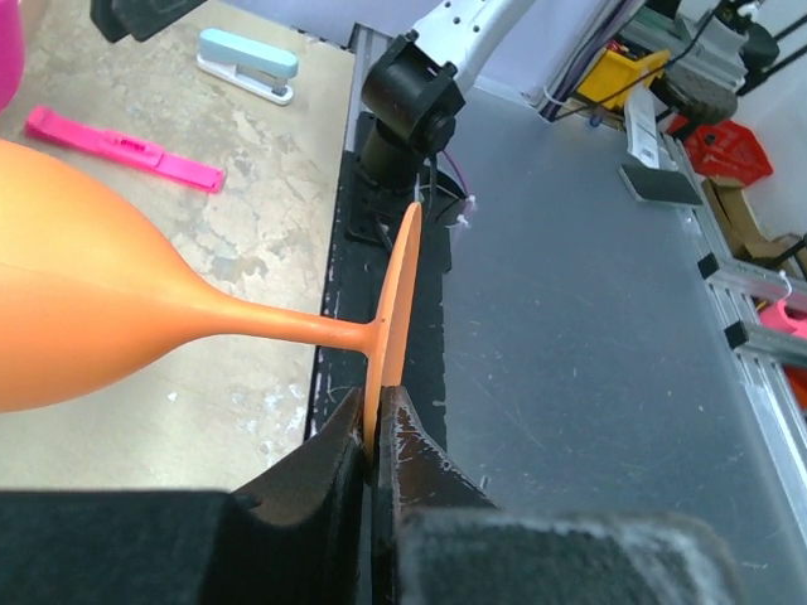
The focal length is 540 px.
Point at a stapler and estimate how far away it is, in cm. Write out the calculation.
Pixel: (240, 59)
Endpoints: (198, 49), (288, 79)
Apparent size = sqrt((288 - 198)^2 + (79 - 49)^2) = 95 px
True size: about 9.7 cm
Depth = focal length * true size / apparent size = 540 * 9.7 / 95 = 55.1 cm
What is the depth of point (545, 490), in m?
0.451
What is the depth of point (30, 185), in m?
0.129
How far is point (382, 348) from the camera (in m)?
0.133
